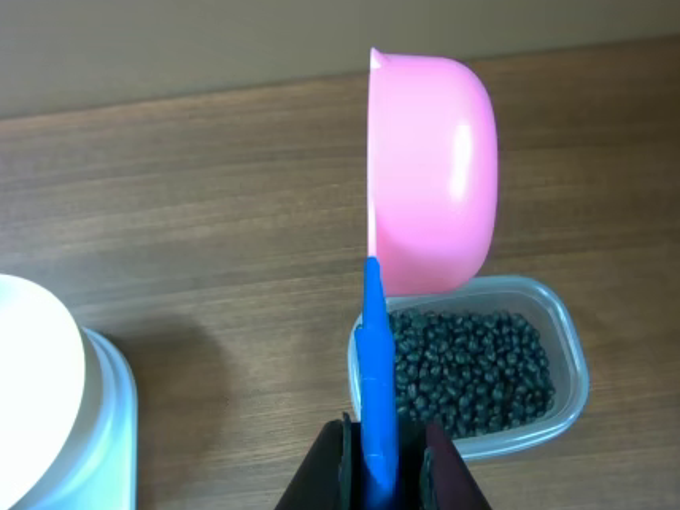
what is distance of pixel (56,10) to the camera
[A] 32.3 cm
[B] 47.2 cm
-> B
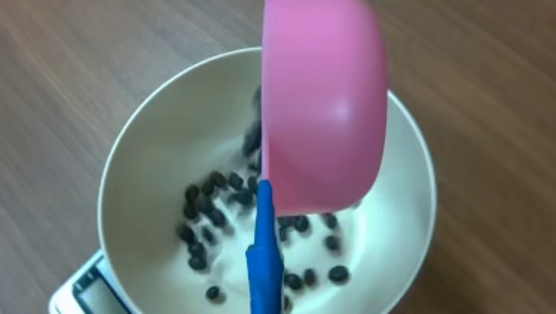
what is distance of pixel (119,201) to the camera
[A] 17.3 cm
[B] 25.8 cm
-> B
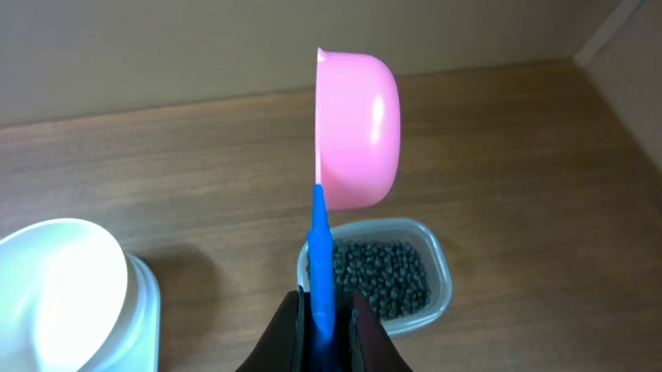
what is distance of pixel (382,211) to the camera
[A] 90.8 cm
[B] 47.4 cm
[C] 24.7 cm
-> B
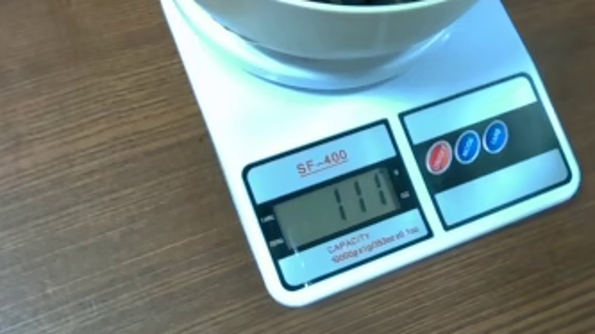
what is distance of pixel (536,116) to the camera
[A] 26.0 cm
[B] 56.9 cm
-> A
